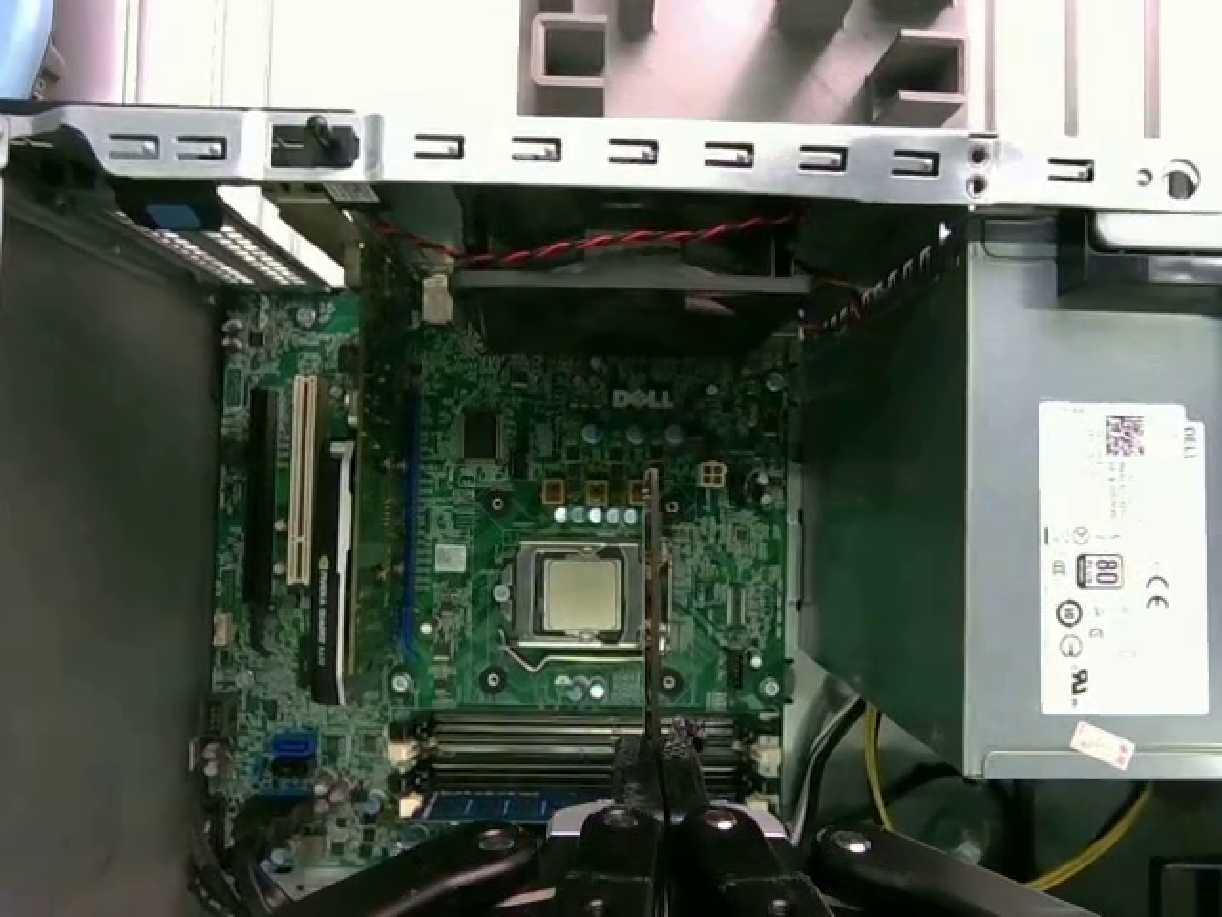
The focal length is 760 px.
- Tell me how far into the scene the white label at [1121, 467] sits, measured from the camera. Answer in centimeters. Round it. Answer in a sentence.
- The depth of the white label at [1121, 467] is 19 cm.
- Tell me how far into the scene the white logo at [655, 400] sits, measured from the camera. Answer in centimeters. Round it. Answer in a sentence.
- The depth of the white logo at [655, 400] is 33 cm.
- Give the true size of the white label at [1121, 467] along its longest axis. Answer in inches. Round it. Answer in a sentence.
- Measured along its longest side, the white label at [1121, 467] is about 3 in.
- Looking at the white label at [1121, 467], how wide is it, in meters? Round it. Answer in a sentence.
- The width across the white label at [1121, 467] works out to 0.04 m.
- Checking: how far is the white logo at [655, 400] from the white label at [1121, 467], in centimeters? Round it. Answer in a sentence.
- Measured in 3D, the distance from the white logo at [655, 400] to the white label at [1121, 467] is 18 cm.
